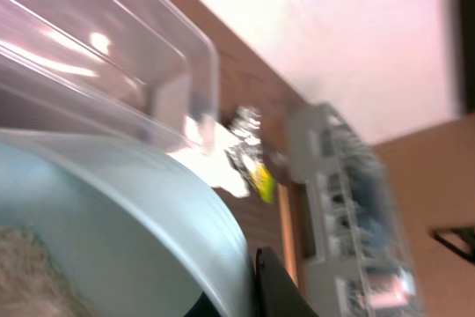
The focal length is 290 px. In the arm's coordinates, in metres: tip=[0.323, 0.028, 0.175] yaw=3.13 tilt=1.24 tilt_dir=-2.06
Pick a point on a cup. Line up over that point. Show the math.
Cup: at (99, 230)
Where the gripper would land: (183, 269)
Offset right in the picture ≈ -0.025 m
Offset up in the picture ≈ 0.014 m
Picture right, in the arm's axes = (cos(yaw), sin(yaw)) = (cos(3.13), sin(3.13)) = (-1.000, 0.012)
Picture up, in the arm's axes = (-sin(yaw), cos(yaw)) = (-0.012, -1.000)
Move = offset right × picture right + offset up × picture up = -0.025 × (-1.000, 0.012) + 0.014 × (-0.012, -1.000) = (0.025, -0.014) m
Target = tip + move = (0.323, 0.028) + (0.025, -0.014) = (0.348, 0.014) m
Distance to move = √(0.025² + (-0.014)²) = 0.029 m
Lined up before moving (within 0.02 m)? 0.029 ≥ 0.02, so no
